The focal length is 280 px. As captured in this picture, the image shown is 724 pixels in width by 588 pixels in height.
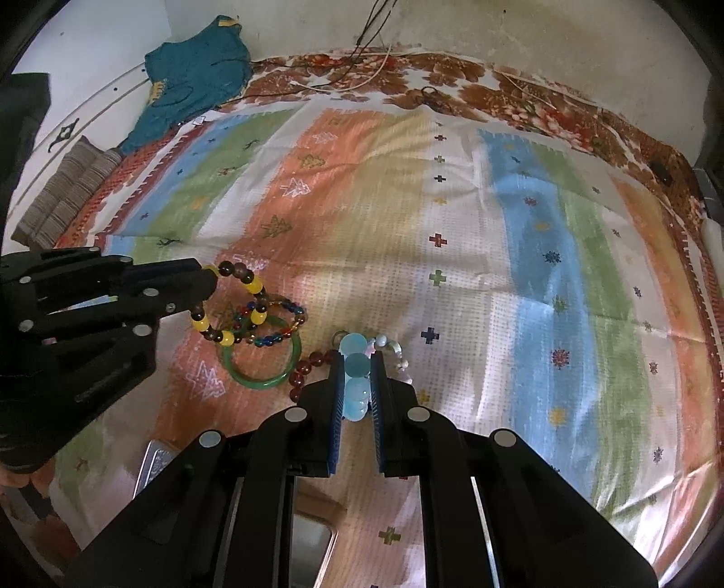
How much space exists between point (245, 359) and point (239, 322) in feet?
0.115

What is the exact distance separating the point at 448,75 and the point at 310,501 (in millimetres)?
863

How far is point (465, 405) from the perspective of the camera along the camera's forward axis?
204 millimetres

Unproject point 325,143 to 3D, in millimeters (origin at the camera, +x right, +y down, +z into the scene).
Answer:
(-58, -246, 397)

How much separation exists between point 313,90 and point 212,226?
0.480 metres

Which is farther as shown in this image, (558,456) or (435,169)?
(435,169)

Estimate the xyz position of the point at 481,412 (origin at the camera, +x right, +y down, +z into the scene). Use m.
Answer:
(0.099, 0.096, 0.200)

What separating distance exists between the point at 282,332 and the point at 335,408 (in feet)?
0.555

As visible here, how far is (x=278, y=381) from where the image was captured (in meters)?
0.222

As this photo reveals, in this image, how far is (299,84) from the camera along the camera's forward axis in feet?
1.839

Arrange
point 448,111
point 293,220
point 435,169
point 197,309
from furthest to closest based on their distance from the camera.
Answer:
point 448,111 → point 435,169 → point 293,220 → point 197,309

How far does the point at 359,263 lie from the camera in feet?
0.886

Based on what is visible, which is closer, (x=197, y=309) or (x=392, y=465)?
(x=392, y=465)

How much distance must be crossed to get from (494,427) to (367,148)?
0.402 m

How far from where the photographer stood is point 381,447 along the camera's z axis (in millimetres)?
72

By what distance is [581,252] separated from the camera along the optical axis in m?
0.281

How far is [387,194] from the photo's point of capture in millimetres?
328

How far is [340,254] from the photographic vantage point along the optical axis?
27.8 cm

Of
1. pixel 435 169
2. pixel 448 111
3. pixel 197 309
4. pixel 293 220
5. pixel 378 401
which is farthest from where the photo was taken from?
pixel 448 111

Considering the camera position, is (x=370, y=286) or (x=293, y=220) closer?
(x=370, y=286)

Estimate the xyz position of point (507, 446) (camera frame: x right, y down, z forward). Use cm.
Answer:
(4.0, 4.1, 6.0)

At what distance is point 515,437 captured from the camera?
0.063 m

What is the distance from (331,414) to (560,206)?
16.78 inches
